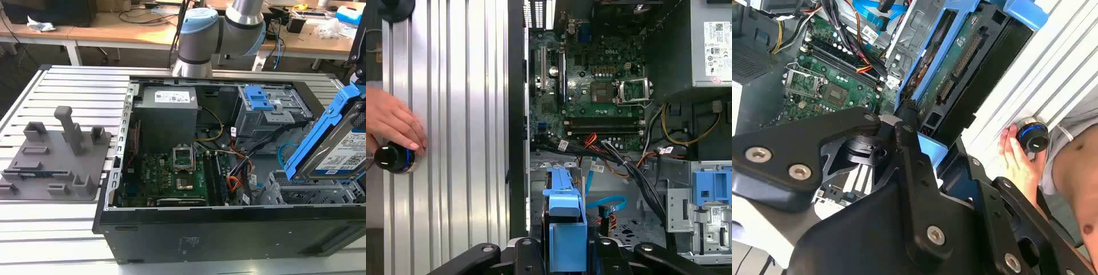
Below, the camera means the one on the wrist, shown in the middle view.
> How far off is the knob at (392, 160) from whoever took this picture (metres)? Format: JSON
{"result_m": 0.417}
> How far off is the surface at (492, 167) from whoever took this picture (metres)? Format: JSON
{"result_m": 0.469}
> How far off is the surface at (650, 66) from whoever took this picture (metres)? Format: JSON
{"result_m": 0.445}
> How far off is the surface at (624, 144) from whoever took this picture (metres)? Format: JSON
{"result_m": 0.456}
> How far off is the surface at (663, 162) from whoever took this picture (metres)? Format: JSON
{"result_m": 0.385}
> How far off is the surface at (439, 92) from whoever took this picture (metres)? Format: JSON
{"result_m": 0.471}
